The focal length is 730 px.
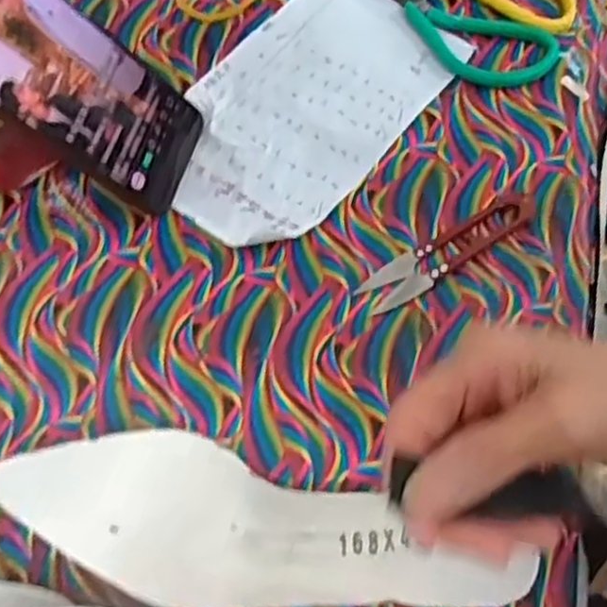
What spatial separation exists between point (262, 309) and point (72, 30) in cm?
18.1

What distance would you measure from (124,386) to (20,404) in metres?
0.055

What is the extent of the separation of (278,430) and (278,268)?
0.306 ft

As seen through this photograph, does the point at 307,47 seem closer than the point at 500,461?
No

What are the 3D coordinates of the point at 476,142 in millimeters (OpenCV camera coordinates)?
(111, -104, 453)

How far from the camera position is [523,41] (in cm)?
47.2

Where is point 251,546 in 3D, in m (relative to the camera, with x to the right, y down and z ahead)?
(-0.022, 0.119, 0.381)

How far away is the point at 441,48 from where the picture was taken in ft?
1.568

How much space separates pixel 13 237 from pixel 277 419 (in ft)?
0.652

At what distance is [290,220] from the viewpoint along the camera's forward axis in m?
0.448

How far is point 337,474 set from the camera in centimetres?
39.3

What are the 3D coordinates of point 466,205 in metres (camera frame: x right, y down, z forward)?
(0.102, -0.061, 0.440)

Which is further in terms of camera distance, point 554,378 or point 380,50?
point 380,50

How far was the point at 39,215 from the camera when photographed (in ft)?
1.569

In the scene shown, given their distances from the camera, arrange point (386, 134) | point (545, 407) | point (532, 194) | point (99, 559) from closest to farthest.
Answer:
point (545, 407) < point (99, 559) < point (532, 194) < point (386, 134)

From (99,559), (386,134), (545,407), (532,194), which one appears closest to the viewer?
(545,407)

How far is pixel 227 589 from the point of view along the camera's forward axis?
37.3 centimetres

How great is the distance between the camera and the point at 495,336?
0.902 ft

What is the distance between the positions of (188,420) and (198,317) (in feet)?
0.188

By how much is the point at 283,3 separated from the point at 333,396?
287 mm

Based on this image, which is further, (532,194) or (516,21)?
(516,21)

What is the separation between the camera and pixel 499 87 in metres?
0.462

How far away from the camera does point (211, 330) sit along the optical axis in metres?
0.431
